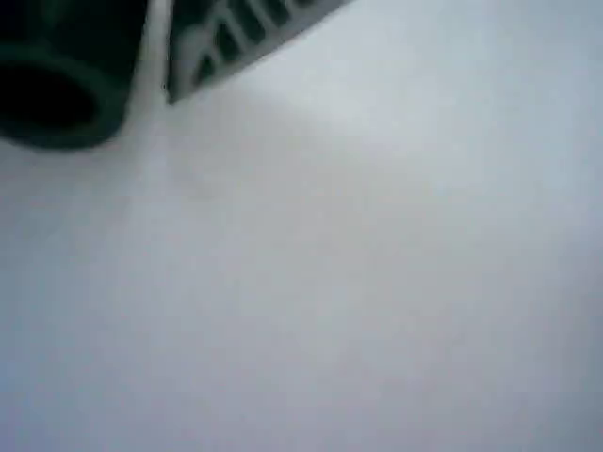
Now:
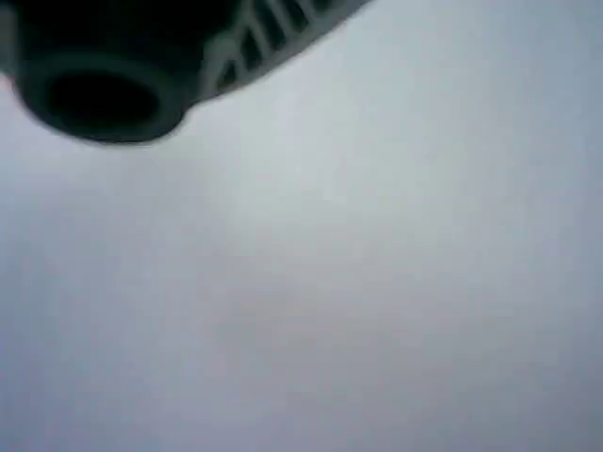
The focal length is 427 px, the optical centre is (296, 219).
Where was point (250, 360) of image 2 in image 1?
[298, 398]
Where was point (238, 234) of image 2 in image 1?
[314, 275]
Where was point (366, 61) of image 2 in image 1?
[518, 107]
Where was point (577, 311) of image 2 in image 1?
out of view
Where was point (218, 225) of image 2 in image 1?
[293, 262]
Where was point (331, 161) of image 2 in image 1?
[442, 213]
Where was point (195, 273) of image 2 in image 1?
[256, 307]
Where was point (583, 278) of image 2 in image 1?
out of view
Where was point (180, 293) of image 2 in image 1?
[235, 324]
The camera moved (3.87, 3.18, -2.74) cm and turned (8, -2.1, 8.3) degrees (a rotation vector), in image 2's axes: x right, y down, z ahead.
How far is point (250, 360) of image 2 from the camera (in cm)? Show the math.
Same point in image 1: (298, 398)
Lens distortion: small
Corrected for the turn = (298, 398) rotated by (-8, 2.1, -8.3) degrees = (347, 470)
Shift in y = 470 - 360 = 110 px
Pixels from centre = 470 - 219 = 251 px
Depth = (focal length * move down - pixels from centre * move ahead) / shift = (427 * 3.18 - 251 * (-2.74)) / 110 = (1357.86 - (-687.74)) / 110 = 2045.6 / 110 = 18.6 cm
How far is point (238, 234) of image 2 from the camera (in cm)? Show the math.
Same point in image 1: (314, 275)
Lens distortion: small
Corrected for the turn = (314, 275) rotated by (-8, 2.1, -8.3) degrees = (343, 333)
Shift in x = 343 - 238 = 105 px
Pixels from centre = 343 - 296 = 47 px
Depth = (focal length * move right - pixels from centre * move ahead) / shift = (427 * 3.87 - 47 * (-2.74)) / 105 = (1652.49 - (-128.78)) / 105 = 1781.27 / 105 = 17.0 cm
